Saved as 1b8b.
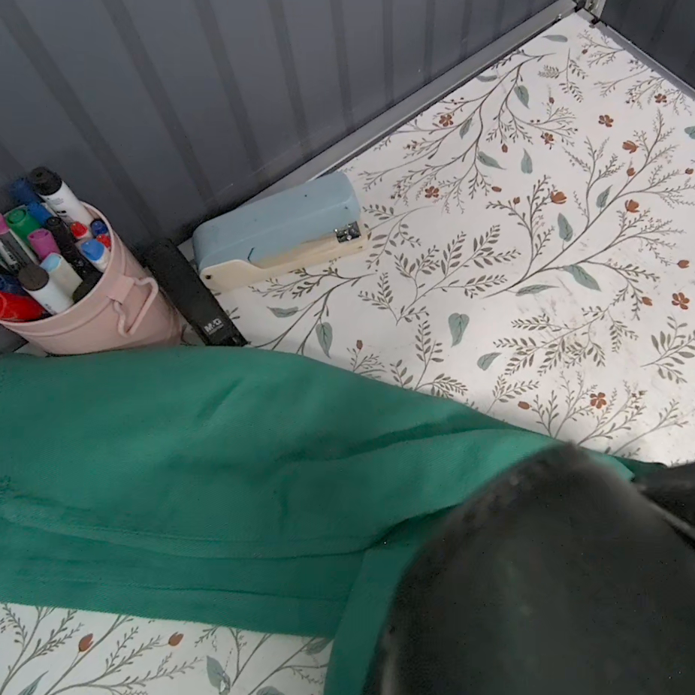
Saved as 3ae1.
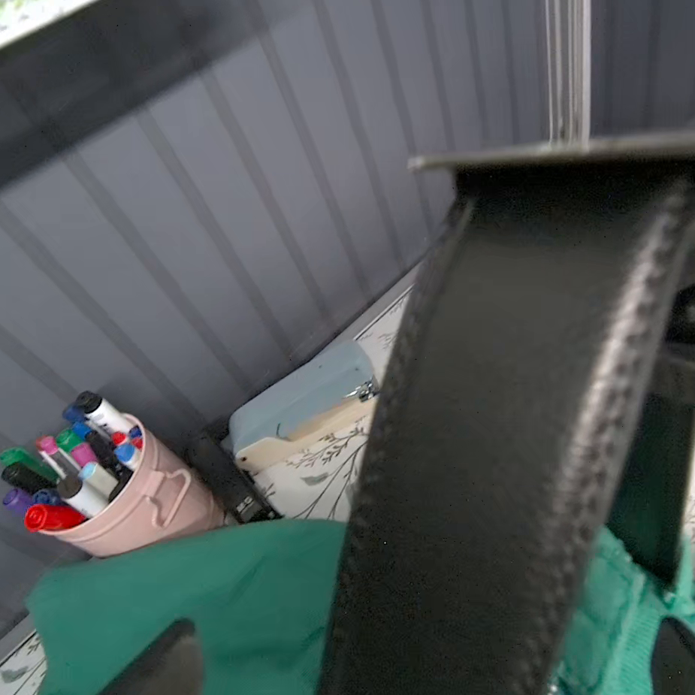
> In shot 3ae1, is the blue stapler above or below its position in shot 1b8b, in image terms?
below
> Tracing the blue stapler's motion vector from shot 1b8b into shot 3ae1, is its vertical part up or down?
down
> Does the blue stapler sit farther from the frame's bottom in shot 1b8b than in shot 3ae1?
yes
